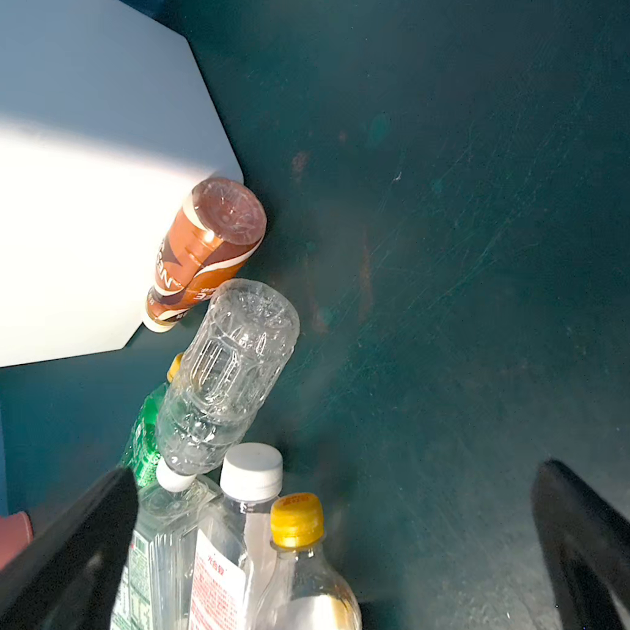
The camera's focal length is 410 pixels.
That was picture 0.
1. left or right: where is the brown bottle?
Left.
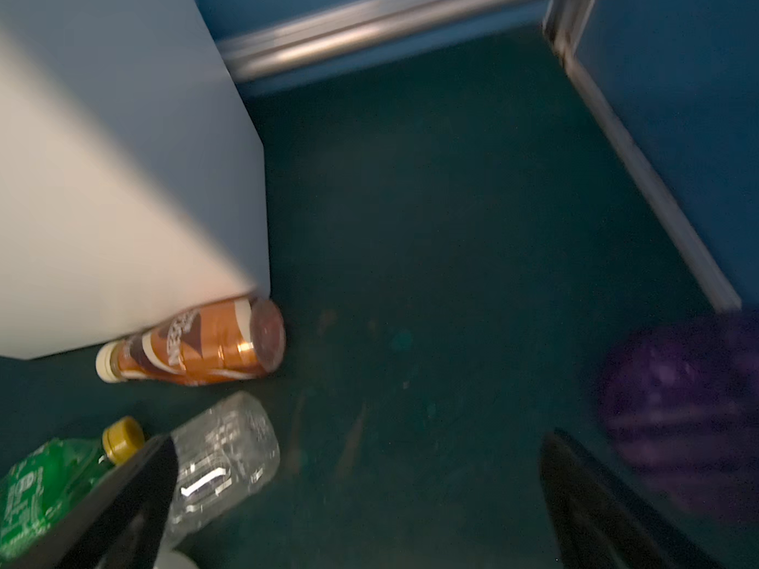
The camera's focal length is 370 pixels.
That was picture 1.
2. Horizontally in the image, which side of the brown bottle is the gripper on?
Right.
